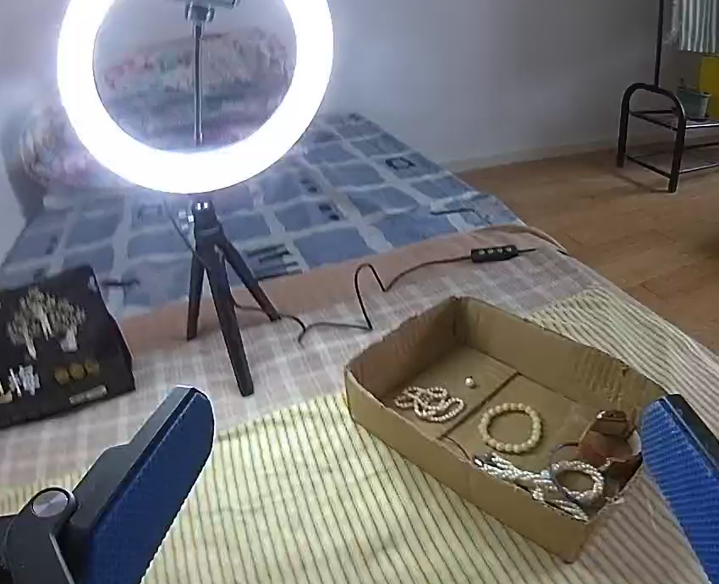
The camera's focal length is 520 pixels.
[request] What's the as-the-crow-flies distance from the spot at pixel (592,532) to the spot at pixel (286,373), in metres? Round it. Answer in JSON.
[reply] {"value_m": 0.35}
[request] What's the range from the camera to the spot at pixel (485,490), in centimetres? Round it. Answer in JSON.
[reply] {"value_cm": 37}
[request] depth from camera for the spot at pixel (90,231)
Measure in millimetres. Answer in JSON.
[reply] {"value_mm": 994}
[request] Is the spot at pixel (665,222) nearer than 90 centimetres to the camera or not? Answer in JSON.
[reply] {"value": false}
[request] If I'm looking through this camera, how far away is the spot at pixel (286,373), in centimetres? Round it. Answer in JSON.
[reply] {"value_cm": 56}
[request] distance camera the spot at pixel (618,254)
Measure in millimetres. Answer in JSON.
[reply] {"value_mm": 1358}
